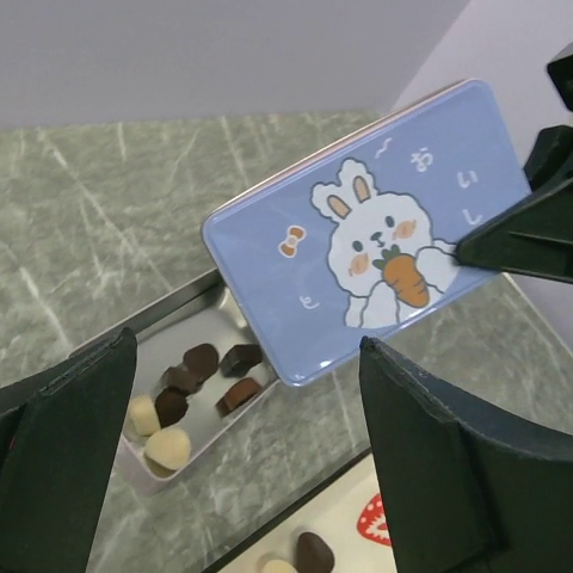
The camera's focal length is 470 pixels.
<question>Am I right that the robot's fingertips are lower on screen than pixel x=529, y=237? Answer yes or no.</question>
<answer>Yes.</answer>
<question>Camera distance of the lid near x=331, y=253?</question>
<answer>0.272 metres.</answer>
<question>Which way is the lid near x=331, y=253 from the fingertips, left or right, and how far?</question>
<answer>0.043 metres to the right.</answer>
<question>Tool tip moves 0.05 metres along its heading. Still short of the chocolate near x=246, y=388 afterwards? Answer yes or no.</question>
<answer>Yes.</answer>
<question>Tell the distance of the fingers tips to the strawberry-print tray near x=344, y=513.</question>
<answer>0.314 metres.</answer>
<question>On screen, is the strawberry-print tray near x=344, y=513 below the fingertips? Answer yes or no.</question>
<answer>Yes.</answer>
